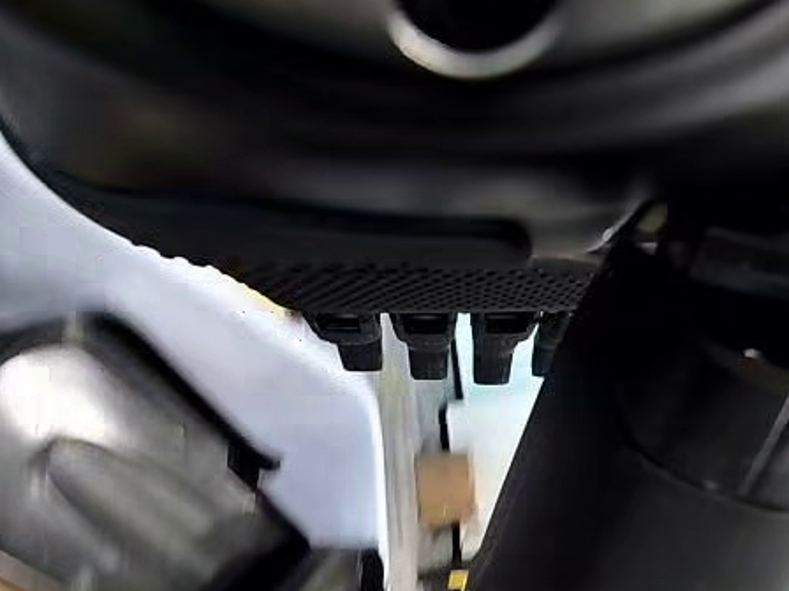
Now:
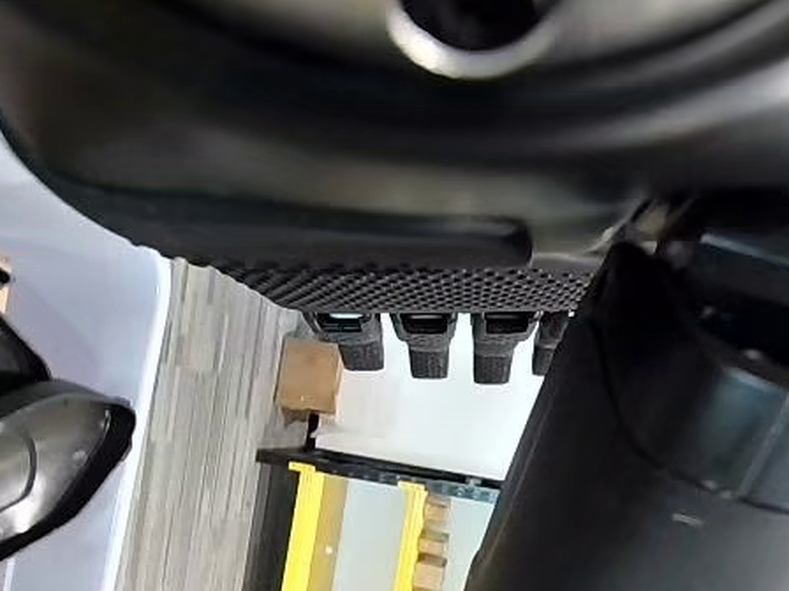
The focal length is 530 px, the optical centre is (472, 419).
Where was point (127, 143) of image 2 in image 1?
on the gripper
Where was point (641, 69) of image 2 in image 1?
on the gripper
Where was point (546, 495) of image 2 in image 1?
on the gripper
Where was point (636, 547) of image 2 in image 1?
on the gripper
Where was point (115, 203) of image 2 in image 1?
on the gripper
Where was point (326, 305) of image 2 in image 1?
on the gripper
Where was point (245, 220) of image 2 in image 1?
on the gripper
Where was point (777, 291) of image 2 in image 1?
on the gripper
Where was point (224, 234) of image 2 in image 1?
on the gripper
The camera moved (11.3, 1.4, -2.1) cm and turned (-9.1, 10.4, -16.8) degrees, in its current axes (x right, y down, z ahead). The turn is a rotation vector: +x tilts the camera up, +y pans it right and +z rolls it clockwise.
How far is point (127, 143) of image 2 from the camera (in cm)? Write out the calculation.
Same point in image 1: it moves with the camera, so can't triangulate
Estimated depth ≈ 5.0 cm
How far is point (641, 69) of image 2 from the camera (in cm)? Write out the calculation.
Same point in image 1: it moves with the camera, so can't triangulate
Estimated depth ≈ 4.2 cm
